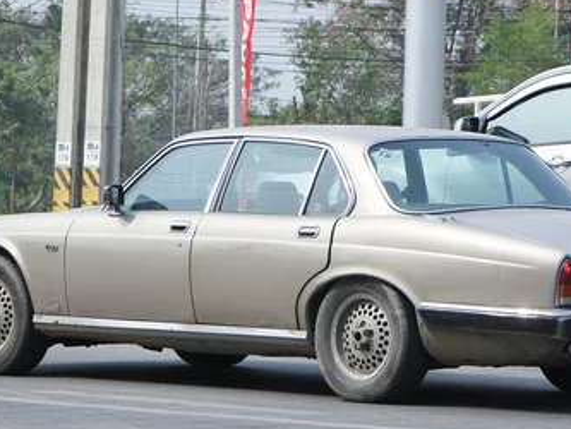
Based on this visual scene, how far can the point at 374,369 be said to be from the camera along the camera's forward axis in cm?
910

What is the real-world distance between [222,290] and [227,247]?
9.2 inches

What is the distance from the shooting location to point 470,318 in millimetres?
8666

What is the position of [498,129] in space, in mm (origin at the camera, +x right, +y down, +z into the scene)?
(1559, -622, 13232)

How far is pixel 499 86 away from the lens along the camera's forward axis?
190ft

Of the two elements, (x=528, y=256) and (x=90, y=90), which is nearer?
(x=528, y=256)

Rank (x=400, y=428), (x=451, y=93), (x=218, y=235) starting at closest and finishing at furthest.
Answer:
(x=400, y=428) → (x=218, y=235) → (x=451, y=93)

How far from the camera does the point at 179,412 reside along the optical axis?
8.82 m

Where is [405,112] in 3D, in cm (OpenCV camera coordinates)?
(156, -132, 2343)

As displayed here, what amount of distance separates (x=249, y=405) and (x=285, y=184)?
1315 millimetres

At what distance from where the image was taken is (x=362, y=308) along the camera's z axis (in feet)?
30.0

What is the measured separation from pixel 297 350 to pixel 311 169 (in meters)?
1.01

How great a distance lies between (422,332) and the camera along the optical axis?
29.0 feet

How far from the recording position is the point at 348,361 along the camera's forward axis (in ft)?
30.2

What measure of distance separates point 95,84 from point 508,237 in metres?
18.3

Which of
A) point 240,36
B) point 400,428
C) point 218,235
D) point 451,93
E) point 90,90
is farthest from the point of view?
point 451,93

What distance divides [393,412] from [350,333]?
54 centimetres

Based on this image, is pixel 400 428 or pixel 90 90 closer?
pixel 400 428

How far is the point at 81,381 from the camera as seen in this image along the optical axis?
34.4ft

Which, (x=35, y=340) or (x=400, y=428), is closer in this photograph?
(x=400, y=428)

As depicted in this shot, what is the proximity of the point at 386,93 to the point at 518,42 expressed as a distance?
18.1 m

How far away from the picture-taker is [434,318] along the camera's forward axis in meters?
8.77

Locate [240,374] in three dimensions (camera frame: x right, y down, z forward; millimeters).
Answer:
(-270, 973, 11014)
